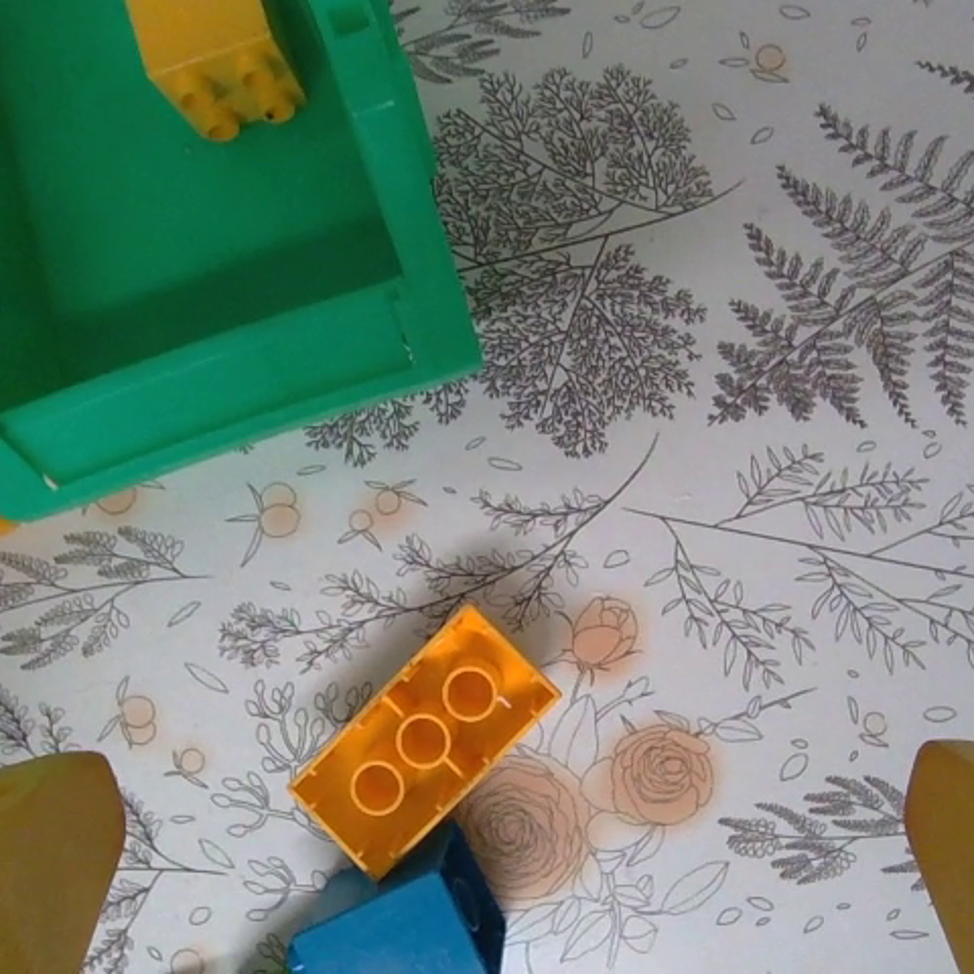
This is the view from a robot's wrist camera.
1. If this picture were rotated 180 degrees, would the yellow brick at (216, 61) end up to the left or right of the blue brick at (398, 924)?
(A) right
(B) left
A
2. In a copy of this image mirrored top-to-bottom, is the yellow brick at (216, 61) to the left or right of the blue brick at (398, 924)?
(A) left
(B) right
A
3. If someone viewed this photo upside down, would the upside-down orange brick at (425, 737) look lower than the yellow brick at (216, 61) to them?
(A) yes
(B) no
B
4. If rows were numbered upward starting from the bottom edge, which of the yellow brick at (216, 61) or the blue brick at (398, 924) would be in a higher-numbered row?
(A) the blue brick
(B) the yellow brick
B
